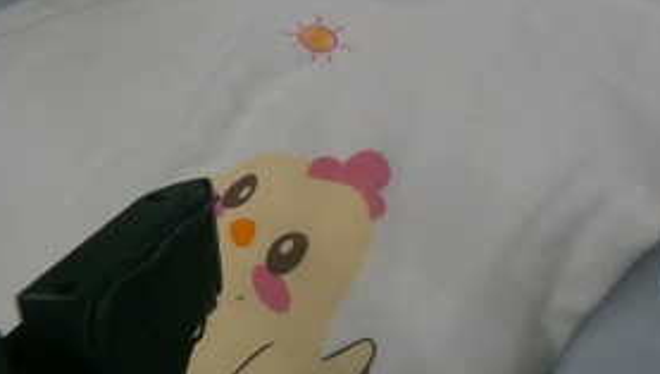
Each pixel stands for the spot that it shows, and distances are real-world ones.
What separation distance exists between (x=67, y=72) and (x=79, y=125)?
35 millimetres

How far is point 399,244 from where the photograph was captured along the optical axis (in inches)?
5.67

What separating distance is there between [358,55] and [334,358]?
115mm

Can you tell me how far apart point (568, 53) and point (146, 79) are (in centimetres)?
16.0

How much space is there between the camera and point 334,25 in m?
0.211

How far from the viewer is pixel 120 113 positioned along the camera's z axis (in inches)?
7.83

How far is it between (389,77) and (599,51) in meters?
0.077

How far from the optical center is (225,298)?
0.144 meters

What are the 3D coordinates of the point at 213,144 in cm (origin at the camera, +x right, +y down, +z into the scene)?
(-3.9, -1.5, 18.1)

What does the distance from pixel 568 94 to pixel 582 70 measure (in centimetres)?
1.4

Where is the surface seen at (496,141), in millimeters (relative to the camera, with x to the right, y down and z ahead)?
(53, -14, 160)

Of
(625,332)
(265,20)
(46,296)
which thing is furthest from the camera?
(265,20)

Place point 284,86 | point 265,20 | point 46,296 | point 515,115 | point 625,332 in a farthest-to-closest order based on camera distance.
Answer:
point 265,20, point 284,86, point 515,115, point 625,332, point 46,296

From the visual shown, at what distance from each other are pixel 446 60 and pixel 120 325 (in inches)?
5.98

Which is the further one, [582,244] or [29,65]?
[29,65]

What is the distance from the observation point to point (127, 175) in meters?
0.179

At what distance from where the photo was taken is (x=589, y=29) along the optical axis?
7.25 inches

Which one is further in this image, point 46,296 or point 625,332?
point 625,332

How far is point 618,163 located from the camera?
0.144 metres

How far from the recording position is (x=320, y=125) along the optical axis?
0.177 metres

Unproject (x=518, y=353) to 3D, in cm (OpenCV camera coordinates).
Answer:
(4.5, 4.0, 11.9)

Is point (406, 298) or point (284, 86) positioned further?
point (284, 86)

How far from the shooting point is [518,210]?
142mm
